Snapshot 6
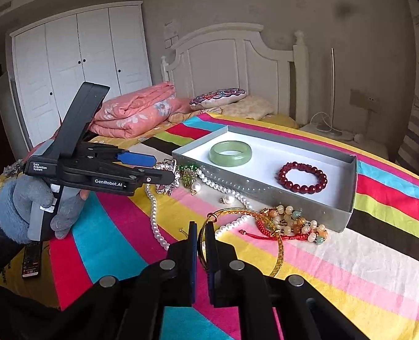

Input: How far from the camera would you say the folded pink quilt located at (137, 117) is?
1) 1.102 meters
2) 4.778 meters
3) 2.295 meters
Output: 1
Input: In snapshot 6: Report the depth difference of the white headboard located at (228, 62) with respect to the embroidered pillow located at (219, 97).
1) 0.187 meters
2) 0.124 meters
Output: 1
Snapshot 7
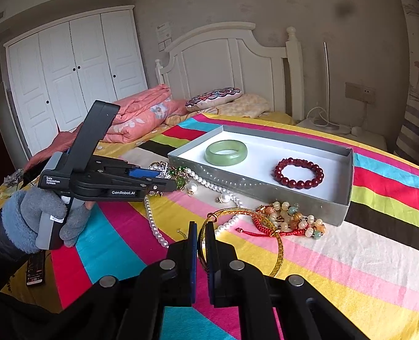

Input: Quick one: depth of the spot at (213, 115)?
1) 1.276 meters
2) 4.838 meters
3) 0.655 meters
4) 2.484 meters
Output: 3
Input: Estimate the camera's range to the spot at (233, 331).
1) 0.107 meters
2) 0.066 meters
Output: 1
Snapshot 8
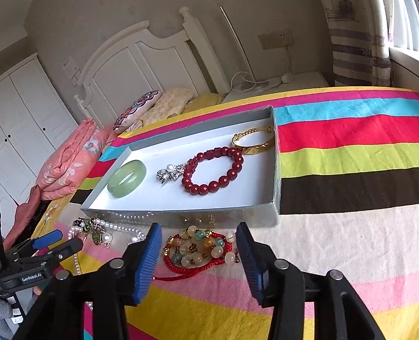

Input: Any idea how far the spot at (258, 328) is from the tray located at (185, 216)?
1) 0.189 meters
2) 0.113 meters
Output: 2
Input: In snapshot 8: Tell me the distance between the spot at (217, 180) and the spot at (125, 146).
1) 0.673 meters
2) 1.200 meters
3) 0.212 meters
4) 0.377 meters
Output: 4
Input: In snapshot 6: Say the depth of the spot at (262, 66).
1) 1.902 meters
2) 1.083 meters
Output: 2
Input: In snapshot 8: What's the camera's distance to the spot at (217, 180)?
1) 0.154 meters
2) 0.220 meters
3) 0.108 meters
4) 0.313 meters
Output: 2
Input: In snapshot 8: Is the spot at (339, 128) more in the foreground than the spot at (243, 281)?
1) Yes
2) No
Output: 2
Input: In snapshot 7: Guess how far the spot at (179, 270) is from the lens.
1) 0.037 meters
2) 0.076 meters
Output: 2
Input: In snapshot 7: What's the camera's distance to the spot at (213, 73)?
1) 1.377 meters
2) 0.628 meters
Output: 1
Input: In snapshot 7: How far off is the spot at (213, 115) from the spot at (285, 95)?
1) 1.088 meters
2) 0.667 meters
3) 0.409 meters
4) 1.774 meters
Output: 2
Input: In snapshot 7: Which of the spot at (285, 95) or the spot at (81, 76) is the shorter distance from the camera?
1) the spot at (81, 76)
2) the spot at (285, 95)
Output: 2
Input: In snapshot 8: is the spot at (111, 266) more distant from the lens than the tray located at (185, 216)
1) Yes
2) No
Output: 2
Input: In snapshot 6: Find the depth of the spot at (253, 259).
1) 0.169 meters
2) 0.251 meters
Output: 1
